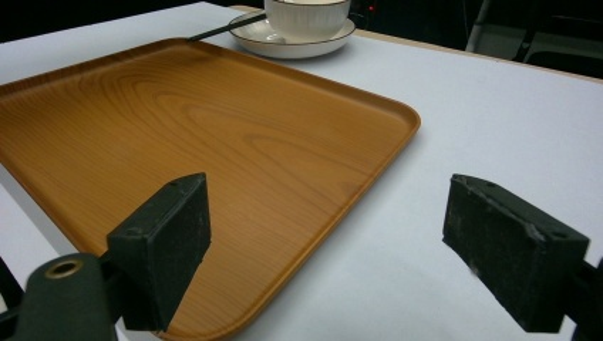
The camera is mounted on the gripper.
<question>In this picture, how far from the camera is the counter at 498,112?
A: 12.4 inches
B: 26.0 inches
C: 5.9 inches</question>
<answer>A</answer>
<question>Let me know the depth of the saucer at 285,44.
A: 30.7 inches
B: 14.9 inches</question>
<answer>B</answer>
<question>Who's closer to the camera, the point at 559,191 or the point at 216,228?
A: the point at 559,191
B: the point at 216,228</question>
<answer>B</answer>
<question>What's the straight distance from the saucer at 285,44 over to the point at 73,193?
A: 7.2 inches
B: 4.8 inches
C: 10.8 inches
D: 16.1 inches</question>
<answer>C</answer>
